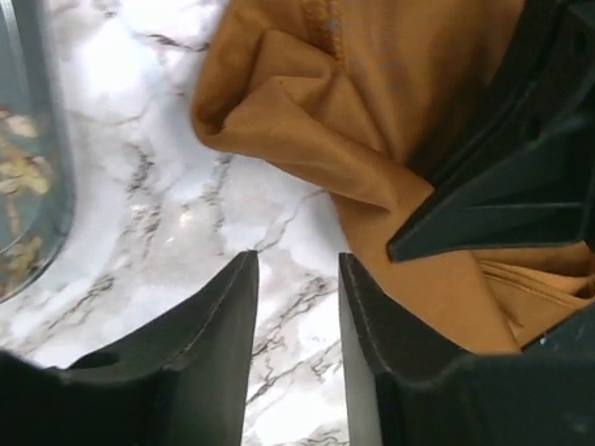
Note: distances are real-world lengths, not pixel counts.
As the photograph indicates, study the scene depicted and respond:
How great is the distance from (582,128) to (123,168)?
6.55 inches

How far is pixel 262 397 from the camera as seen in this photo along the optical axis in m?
0.260

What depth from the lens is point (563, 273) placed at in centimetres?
27.7

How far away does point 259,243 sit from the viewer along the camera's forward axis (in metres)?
0.229

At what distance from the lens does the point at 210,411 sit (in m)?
0.092

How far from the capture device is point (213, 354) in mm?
93

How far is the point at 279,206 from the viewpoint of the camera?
226 mm

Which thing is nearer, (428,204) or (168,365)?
(168,365)

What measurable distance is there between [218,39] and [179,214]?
0.234 feet

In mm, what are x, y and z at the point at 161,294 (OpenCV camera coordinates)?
(-58, 30, 221)

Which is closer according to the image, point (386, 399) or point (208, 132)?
point (386, 399)

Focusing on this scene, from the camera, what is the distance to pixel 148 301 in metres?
0.220

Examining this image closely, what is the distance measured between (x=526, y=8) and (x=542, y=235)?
0.091 metres

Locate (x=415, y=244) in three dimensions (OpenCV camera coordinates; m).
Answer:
(0.050, 0.009, 0.214)

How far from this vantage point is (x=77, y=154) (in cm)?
19.0

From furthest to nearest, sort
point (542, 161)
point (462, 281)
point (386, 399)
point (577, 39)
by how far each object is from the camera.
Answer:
point (462, 281) > point (542, 161) > point (577, 39) > point (386, 399)

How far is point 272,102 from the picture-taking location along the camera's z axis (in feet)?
0.582

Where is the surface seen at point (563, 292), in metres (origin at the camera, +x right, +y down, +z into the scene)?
(0.145, 0.038, 0.273)

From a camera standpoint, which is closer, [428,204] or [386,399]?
[386,399]

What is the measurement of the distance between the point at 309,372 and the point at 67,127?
0.163m

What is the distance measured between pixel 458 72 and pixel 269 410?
0.189 meters

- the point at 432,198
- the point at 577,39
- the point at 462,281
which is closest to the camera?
the point at 577,39
